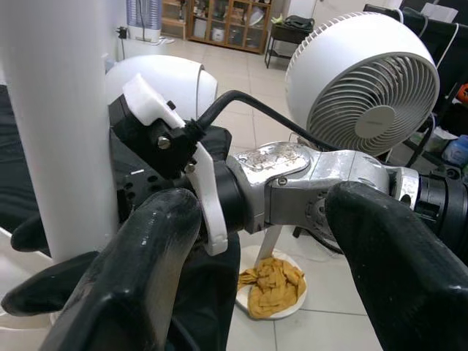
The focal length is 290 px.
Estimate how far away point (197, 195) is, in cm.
16.9
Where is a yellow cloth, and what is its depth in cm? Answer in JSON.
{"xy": [274, 281], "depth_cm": 94.7}
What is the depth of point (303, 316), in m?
0.948
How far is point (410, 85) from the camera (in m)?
0.465
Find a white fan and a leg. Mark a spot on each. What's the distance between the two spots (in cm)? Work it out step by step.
White fan: pixel (365, 95), depth ≈ 47.6 cm
Leg: pixel (58, 131), depth ≈ 13.3 cm
Difference in the image plane ≈ 30.8 cm
Depth difference = 47.6 - 13.3 = 34.3 cm
Straight-line distance = √(difference in the image plane² + depth difference²) = √(30.8² + 34.3²) = 46.1 cm
